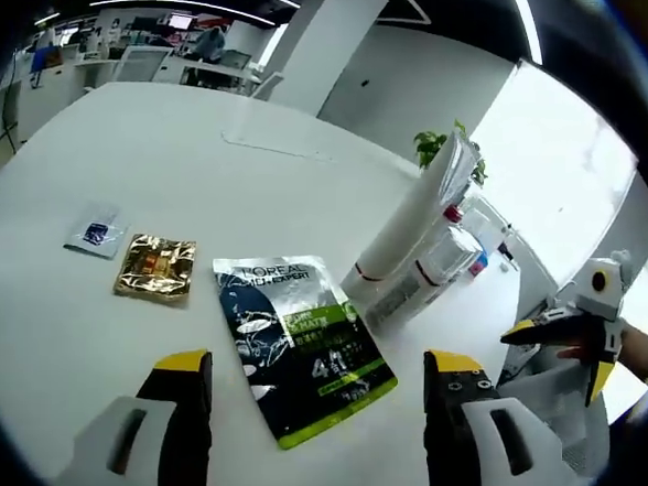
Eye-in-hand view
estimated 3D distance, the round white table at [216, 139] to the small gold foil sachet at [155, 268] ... 0.32 meters.
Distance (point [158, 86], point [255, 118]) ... 0.44 meters.
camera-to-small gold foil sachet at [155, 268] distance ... 0.15 meters.
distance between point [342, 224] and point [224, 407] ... 0.28 meters.
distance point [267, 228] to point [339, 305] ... 0.12 meters.
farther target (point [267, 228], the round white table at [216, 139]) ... The round white table at [216, 139].
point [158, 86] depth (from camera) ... 0.53 meters.
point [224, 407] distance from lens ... 0.11 meters.
